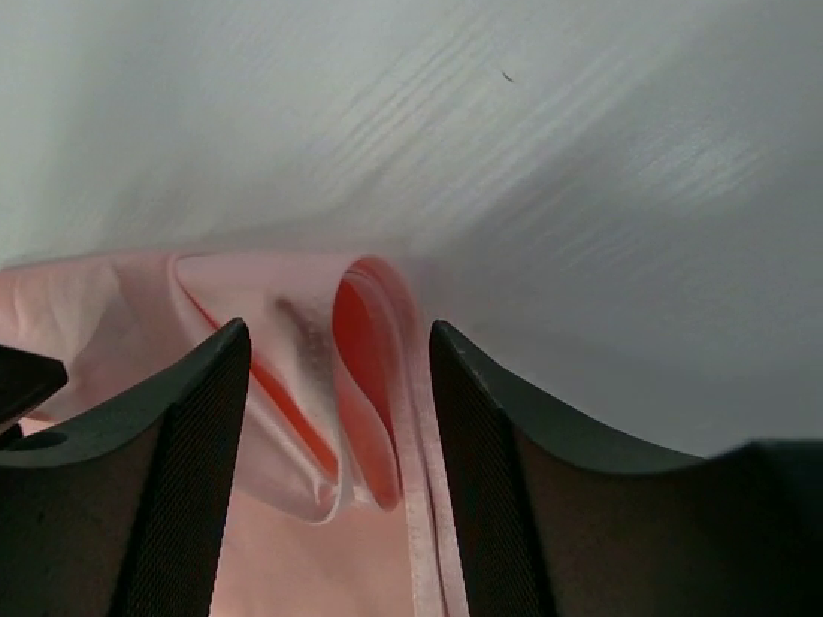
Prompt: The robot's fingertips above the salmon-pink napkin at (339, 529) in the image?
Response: Yes.

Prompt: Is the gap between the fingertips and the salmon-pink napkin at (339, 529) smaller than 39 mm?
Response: No.

